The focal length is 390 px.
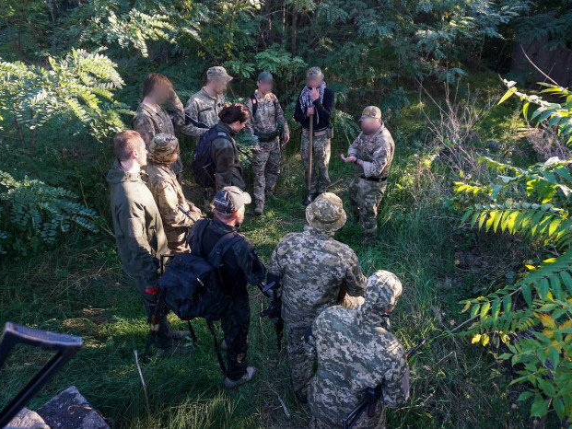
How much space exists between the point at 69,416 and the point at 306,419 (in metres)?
1.97

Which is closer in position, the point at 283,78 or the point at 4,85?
the point at 4,85

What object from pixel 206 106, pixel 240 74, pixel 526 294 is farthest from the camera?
pixel 240 74

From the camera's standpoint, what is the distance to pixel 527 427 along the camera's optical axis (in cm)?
334

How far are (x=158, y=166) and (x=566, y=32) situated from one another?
29.8 ft

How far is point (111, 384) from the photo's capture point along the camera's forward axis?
3.60 meters

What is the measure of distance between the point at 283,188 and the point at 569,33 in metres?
7.18

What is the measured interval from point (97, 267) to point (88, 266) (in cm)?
12

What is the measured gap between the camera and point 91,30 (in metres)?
5.03

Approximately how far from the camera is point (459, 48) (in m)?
9.14

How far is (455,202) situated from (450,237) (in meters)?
0.47

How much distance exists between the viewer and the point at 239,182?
539 cm

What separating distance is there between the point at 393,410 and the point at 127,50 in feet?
20.9

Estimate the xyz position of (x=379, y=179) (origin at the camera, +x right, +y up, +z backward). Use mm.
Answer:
(1280, 483, -5369)

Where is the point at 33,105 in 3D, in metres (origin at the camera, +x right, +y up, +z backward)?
(-2.28, 0.98, -3.52)

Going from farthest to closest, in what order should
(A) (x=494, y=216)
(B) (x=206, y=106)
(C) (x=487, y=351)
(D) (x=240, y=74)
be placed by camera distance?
(D) (x=240, y=74), (B) (x=206, y=106), (C) (x=487, y=351), (A) (x=494, y=216)

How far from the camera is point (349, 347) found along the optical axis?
2.62m

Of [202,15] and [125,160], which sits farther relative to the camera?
[202,15]

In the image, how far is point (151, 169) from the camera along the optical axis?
162 inches

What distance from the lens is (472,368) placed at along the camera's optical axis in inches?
148

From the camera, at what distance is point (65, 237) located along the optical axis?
5.31 meters

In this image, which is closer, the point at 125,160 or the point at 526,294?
the point at 526,294

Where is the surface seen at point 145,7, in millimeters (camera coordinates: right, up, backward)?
(-2007, 2963, -5608)
